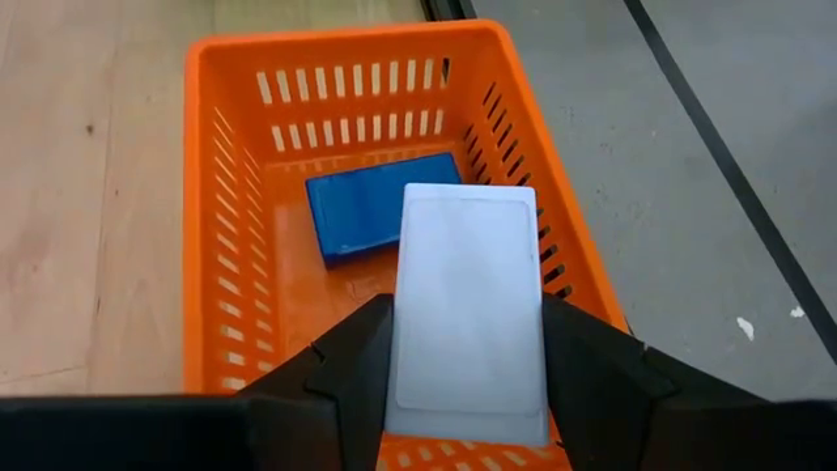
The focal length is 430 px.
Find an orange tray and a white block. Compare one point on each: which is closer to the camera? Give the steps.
Orange tray: at (315, 104), depth ≈ 16.2 cm
White block: at (466, 394), depth ≈ 8.9 cm
Compare the depths: 8.9 < 16.2
Closer to the camera: white block
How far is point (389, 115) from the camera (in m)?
0.176
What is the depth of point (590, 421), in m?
0.077
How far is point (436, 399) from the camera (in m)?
0.089
